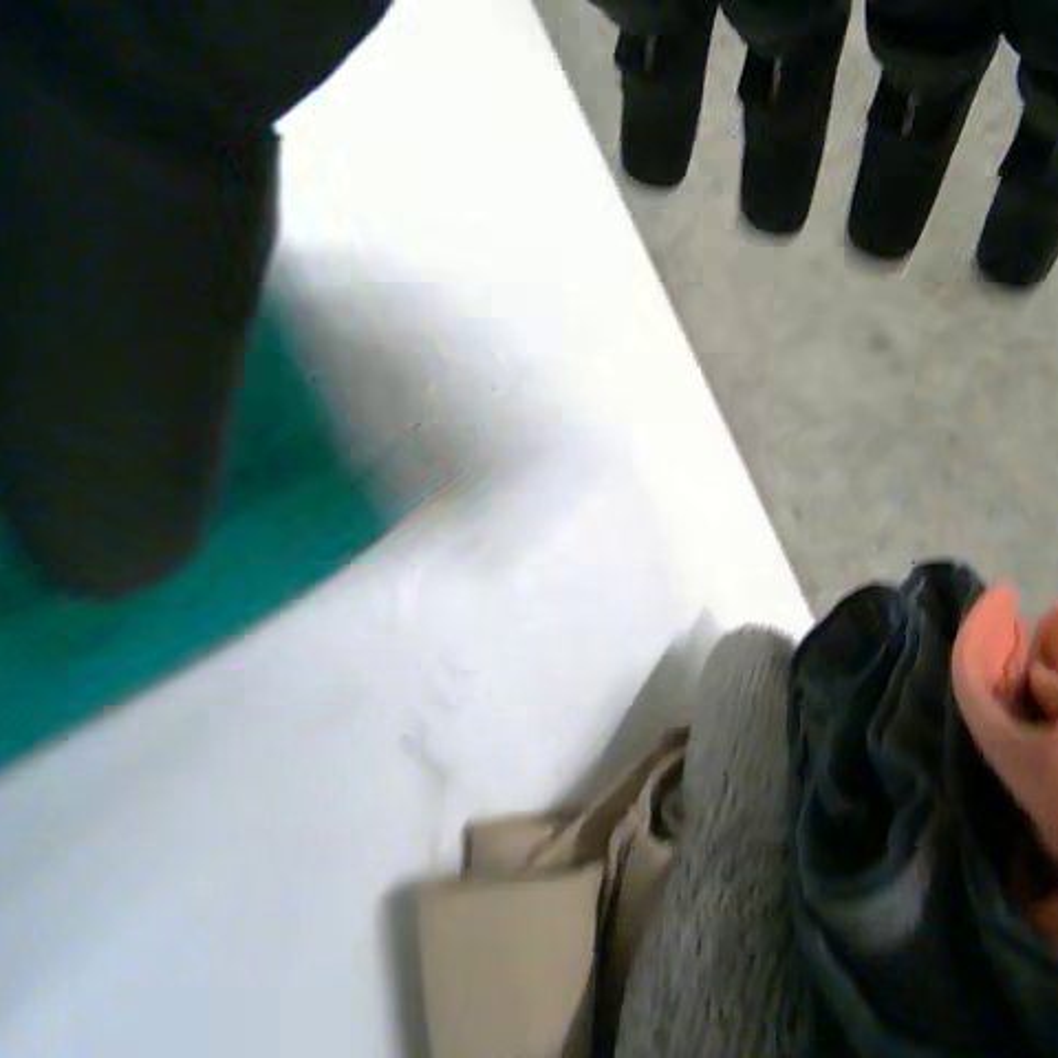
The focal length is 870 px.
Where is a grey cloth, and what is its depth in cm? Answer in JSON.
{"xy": [717, 990], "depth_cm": 15.3}
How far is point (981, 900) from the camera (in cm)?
13.9
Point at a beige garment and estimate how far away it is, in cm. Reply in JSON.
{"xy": [527, 937], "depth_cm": 16.6}
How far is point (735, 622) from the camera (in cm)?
43.8
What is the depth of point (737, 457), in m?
0.559
